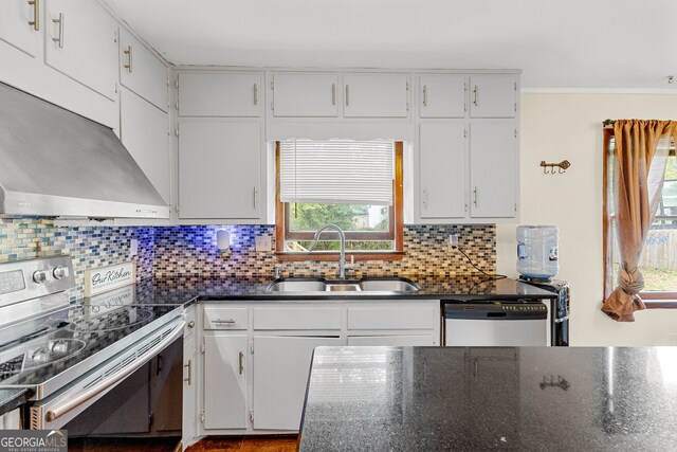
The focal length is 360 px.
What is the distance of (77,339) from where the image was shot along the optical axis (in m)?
1.36

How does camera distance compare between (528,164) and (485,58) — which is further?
(528,164)

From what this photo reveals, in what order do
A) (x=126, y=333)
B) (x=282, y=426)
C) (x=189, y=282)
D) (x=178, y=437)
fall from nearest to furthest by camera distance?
(x=126, y=333), (x=178, y=437), (x=282, y=426), (x=189, y=282)

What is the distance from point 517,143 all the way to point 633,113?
4.03 feet

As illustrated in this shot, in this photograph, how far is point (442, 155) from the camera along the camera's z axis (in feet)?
8.34

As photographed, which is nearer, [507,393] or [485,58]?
[507,393]

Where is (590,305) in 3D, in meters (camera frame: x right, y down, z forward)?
(2.05, 0.64, 2.93)

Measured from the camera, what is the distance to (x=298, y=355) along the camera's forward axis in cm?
217

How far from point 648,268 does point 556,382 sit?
286cm

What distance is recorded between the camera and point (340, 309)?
218 cm

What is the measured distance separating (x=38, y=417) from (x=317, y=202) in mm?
1951

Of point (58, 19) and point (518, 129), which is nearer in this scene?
point (58, 19)

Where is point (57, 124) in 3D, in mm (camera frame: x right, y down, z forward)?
(-1100, -398, 1413)

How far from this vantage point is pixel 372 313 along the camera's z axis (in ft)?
7.19

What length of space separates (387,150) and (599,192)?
178 cm

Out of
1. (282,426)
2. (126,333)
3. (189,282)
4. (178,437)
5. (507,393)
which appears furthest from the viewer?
(189,282)

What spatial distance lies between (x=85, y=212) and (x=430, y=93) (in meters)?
2.17

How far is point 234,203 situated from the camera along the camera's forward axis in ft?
8.18

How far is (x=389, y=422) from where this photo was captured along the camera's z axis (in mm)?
741

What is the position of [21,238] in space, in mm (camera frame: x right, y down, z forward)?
(-1431, 57, 1630)

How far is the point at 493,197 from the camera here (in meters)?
2.55

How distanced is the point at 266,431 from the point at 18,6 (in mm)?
2343

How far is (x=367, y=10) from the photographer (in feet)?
6.11
